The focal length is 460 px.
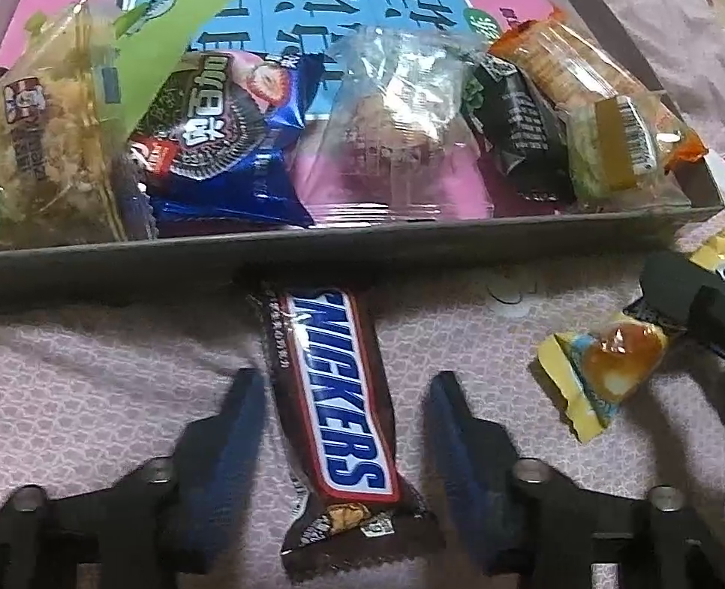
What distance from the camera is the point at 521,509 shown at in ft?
0.243

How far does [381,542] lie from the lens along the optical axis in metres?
0.109

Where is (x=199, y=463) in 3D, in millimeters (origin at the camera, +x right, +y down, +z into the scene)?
(-31, 33, 82)

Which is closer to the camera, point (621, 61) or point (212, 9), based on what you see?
point (212, 9)

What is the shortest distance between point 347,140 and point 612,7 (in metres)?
0.241

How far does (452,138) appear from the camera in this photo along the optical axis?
128mm

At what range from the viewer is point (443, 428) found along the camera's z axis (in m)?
0.106

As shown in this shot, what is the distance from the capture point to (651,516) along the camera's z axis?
6.5 centimetres

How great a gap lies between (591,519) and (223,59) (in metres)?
0.145

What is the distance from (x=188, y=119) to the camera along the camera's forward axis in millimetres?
113

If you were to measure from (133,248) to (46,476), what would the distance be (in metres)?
0.062

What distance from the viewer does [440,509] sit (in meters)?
0.118

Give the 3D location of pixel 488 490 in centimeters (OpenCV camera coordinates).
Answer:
(2.3, 3.6, 7.8)

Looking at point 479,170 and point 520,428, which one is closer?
point 520,428

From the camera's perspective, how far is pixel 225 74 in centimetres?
11.8

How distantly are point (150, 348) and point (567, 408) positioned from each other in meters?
0.126

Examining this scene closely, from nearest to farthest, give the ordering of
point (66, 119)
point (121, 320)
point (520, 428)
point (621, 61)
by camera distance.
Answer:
point (66, 119), point (121, 320), point (520, 428), point (621, 61)

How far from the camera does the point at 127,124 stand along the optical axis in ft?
0.328

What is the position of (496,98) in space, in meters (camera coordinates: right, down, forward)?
(0.047, -0.067, 0.145)

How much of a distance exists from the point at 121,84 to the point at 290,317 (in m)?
0.074

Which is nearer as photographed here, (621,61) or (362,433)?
(362,433)

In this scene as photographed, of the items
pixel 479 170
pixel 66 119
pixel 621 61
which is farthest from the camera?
pixel 621 61

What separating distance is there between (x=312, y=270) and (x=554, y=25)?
0.161 meters
